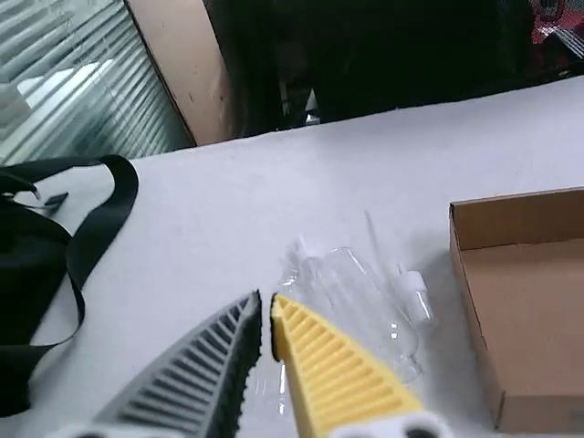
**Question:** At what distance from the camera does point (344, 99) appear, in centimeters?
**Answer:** 72.6 cm

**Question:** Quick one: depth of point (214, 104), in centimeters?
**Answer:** 131.0 cm

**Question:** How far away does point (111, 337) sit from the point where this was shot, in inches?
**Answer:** 15.0 in

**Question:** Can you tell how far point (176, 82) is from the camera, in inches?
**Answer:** 44.5 in

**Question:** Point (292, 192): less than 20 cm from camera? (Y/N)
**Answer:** N

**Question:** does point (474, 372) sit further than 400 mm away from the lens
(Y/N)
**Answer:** N

